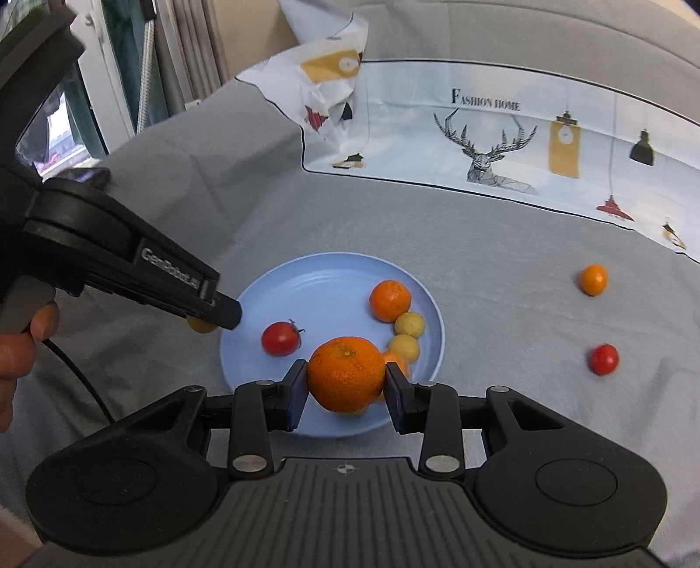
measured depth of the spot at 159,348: 11.8 inches
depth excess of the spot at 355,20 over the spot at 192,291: 12.8 inches
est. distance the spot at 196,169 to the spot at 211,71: 28.0 inches
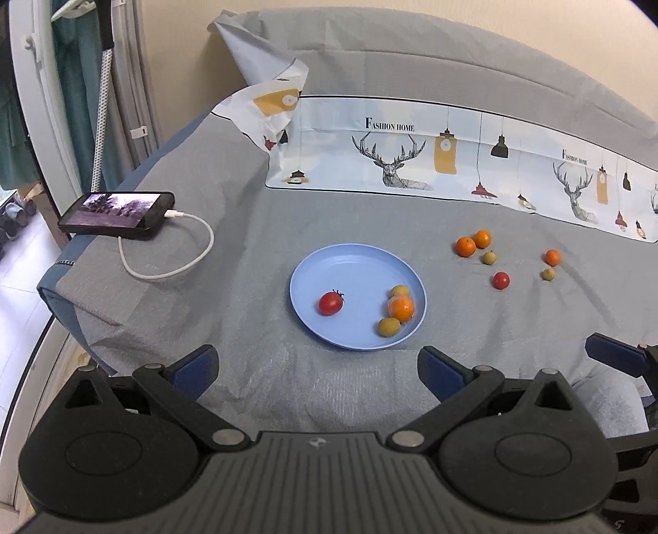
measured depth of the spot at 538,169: 26.7 inches
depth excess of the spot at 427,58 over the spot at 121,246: 12.0 inches
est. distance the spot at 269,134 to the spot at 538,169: 29.4 inches
